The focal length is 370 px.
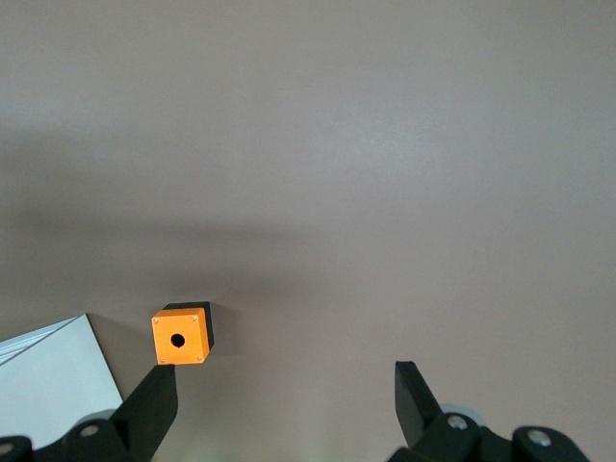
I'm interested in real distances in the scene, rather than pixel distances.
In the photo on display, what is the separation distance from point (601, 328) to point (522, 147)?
332mm

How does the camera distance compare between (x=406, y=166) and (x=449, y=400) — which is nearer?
(x=406, y=166)

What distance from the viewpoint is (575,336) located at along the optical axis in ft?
2.019

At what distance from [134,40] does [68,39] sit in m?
0.100

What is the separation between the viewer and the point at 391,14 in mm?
545

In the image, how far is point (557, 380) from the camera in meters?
0.628

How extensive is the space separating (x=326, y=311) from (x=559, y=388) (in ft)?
1.383

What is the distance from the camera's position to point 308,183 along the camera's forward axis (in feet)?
1.921

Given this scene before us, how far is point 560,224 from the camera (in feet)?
1.929

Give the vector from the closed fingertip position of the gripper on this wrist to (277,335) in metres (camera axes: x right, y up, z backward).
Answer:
(-0.044, -0.113, -0.461)

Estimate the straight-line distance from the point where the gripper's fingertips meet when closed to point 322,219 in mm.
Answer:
438

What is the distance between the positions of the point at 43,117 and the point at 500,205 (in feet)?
2.392

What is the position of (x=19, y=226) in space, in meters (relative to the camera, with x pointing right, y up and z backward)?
(-0.475, 0.010, -0.603)

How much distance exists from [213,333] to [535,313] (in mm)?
537

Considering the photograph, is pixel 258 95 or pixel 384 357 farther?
pixel 384 357

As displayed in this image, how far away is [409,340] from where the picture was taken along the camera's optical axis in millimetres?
622

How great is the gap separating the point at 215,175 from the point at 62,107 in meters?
0.259

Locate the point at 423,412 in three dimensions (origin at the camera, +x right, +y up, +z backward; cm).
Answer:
(3.5, -5.6, -11.4)

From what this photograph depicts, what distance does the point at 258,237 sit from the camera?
600mm

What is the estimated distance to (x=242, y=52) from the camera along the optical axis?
0.557m

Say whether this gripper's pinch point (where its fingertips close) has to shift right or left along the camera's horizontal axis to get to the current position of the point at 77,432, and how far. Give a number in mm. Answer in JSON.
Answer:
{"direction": "left", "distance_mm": 53}

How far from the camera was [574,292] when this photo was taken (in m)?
0.604

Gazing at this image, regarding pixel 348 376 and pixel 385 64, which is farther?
pixel 348 376

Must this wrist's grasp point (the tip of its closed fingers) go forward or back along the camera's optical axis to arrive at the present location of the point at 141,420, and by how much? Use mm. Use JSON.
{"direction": "back", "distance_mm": 45}

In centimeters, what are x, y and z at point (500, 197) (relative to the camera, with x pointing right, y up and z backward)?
(29.9, 5.5, -58.3)
